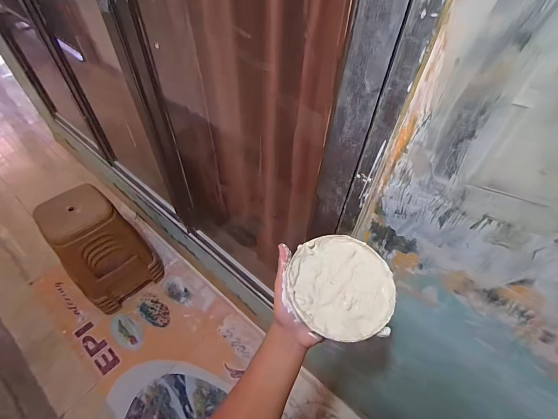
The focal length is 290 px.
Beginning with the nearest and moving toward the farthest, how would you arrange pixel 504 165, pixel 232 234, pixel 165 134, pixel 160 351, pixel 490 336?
pixel 504 165
pixel 490 336
pixel 165 134
pixel 160 351
pixel 232 234

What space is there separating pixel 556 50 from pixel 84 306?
1.868 meters

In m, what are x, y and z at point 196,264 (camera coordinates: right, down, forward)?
(-0.441, 0.295, 1.531)

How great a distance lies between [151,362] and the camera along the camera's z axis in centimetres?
137.4

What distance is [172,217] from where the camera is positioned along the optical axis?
4.933 feet

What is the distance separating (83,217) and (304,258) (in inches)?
45.29

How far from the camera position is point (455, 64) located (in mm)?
323

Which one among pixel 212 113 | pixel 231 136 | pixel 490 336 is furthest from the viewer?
pixel 231 136

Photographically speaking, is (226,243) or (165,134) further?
(226,243)

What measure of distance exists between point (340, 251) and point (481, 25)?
1.017ft

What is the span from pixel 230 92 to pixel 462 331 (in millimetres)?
970

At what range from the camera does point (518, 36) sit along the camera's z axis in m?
0.278

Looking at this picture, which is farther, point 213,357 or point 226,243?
point 226,243

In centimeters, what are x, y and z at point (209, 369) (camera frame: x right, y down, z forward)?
(-33.7, 77.6, 138.6)

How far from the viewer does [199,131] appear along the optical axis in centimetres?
116.9

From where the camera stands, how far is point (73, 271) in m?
1.188

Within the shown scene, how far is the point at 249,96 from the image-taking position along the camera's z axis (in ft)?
3.495

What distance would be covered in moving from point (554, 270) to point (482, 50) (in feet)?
0.965

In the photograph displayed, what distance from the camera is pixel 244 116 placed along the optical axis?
1.141 m

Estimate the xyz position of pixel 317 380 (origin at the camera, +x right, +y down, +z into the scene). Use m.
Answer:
(0.181, 0.805, 1.348)

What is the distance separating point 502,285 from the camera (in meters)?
0.441

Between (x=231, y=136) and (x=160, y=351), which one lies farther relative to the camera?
(x=160, y=351)

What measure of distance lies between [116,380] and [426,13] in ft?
5.474
